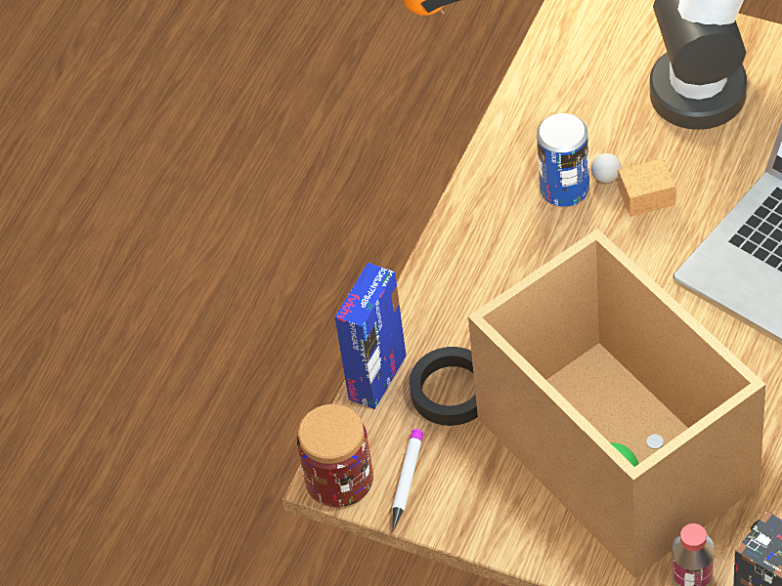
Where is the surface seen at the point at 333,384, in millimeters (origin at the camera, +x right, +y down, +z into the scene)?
(-93, 149, 4309)

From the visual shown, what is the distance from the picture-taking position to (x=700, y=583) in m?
3.112

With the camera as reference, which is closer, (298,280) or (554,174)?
(554,174)

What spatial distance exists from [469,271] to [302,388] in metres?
0.919

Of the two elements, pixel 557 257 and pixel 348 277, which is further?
pixel 348 277

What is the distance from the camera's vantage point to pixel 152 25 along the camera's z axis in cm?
481.0

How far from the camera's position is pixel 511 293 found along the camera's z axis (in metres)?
3.144

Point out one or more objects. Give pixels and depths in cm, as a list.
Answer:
- bottle (693,557): 307.2 cm
- ball (605,167): 348.1 cm

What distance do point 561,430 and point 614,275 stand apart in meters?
0.226

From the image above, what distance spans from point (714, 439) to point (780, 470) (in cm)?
21.3

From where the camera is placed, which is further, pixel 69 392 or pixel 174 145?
pixel 174 145

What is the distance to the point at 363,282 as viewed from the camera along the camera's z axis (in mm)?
3219

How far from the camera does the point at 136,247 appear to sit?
451.0 cm

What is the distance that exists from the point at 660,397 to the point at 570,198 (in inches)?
13.01

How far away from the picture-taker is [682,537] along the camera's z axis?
10.058 ft

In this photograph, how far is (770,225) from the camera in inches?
135.09

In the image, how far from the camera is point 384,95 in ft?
15.310

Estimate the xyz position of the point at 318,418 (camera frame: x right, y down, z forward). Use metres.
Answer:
(-0.088, 0.152, 3.189)
